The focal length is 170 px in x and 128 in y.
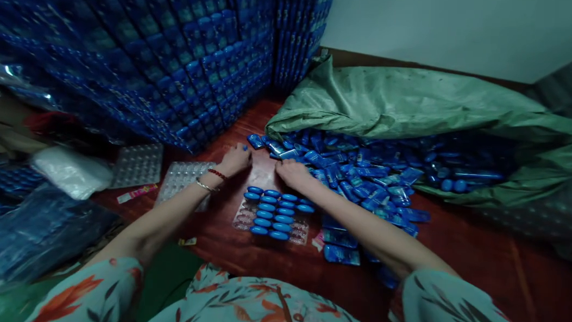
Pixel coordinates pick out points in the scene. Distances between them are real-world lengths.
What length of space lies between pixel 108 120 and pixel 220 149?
1.059 ft

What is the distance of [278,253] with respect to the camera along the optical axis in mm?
387

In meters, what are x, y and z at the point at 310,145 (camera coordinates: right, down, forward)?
(0.067, -0.061, 0.507)

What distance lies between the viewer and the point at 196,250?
1.218 feet

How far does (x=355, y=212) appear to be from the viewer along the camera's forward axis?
12.86 inches

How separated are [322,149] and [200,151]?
362mm

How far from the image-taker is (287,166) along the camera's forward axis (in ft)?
1.397

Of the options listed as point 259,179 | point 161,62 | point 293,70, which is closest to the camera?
point 161,62

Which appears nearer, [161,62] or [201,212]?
[161,62]

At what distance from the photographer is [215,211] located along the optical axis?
1.369 ft

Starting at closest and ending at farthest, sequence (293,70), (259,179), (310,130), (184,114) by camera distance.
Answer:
1. (184,114)
2. (259,179)
3. (310,130)
4. (293,70)

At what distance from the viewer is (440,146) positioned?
0.493m

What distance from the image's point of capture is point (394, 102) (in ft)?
1.639

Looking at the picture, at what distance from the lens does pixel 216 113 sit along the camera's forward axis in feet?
1.468

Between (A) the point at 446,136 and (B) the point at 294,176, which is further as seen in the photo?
(A) the point at 446,136

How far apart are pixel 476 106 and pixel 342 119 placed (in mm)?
327

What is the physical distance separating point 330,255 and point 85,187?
23.66 inches

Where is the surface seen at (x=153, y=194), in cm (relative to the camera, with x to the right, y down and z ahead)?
(-35.1, 11.6, 41.7)

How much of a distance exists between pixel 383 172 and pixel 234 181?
394mm

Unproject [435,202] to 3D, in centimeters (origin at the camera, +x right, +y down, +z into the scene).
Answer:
(39.9, 14.8, 53.8)

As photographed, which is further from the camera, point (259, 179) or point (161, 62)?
point (259, 179)

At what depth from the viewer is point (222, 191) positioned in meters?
0.447

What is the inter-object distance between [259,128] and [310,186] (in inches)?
12.95
